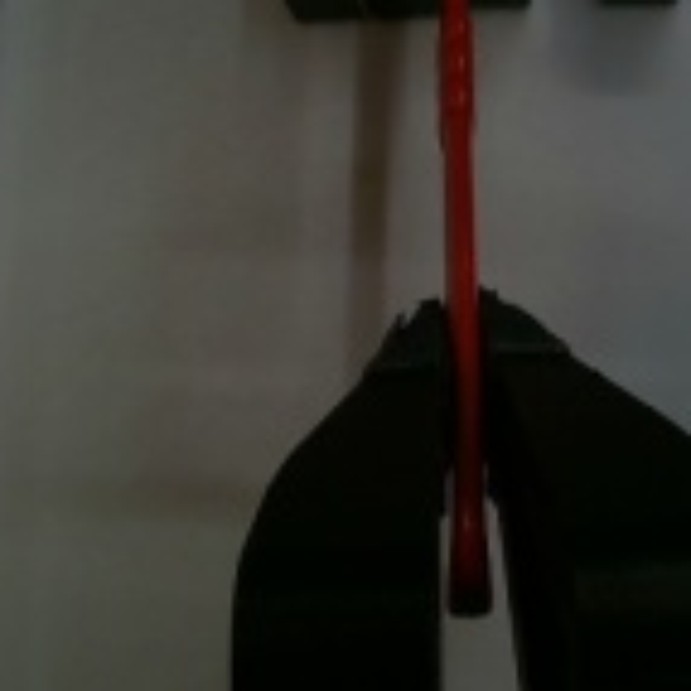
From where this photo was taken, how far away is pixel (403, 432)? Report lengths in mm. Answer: about 96 millimeters
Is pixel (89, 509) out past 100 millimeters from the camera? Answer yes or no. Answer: yes
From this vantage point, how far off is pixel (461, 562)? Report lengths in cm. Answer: about 10.6 centimeters
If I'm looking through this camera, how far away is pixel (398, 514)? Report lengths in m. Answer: about 0.081 meters
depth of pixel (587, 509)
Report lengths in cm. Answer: about 7.7 centimeters
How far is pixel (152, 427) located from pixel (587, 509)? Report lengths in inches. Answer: about 6.8 inches
